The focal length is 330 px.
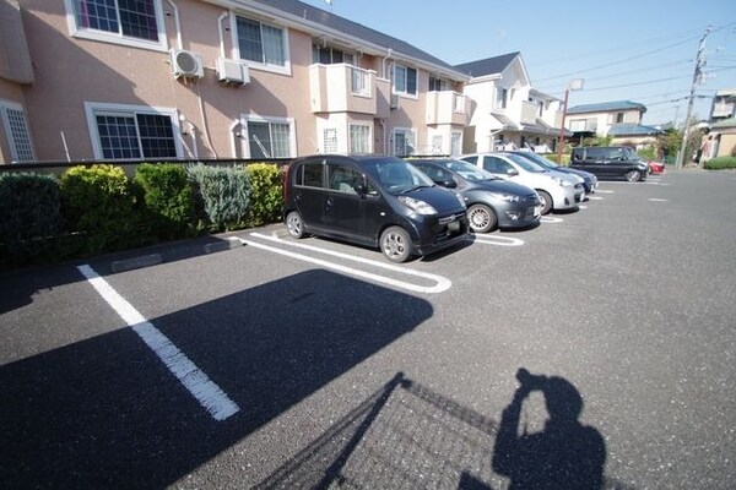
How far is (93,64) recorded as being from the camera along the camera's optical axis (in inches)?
300

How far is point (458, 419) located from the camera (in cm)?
220

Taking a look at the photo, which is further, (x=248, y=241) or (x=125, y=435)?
(x=248, y=241)

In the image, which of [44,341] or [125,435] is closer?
[125,435]

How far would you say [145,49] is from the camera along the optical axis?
8.34 m

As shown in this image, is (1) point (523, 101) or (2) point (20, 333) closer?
(2) point (20, 333)

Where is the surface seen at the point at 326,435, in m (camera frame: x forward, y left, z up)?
(2.10, 0.26, -1.21)

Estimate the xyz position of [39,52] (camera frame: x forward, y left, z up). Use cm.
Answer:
(694, 686, 404)

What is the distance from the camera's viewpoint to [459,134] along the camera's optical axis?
19.6 m

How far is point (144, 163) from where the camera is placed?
6488 millimetres

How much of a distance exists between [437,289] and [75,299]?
14.9ft

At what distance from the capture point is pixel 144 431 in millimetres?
2150

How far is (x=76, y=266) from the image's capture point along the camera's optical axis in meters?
5.32

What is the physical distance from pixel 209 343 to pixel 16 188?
14.5ft

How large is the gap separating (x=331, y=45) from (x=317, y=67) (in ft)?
6.56

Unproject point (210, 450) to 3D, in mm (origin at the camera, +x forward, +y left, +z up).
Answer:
(2018, 957, -1248)

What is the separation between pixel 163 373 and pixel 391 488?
207cm

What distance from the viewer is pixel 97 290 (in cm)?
440

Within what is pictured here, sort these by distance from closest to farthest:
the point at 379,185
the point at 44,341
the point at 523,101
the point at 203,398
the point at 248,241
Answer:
the point at 203,398
the point at 44,341
the point at 379,185
the point at 248,241
the point at 523,101

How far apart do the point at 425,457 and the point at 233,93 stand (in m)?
10.9

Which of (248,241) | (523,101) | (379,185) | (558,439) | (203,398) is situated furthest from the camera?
(523,101)

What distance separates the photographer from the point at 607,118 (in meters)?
48.6

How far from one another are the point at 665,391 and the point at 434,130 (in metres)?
17.9
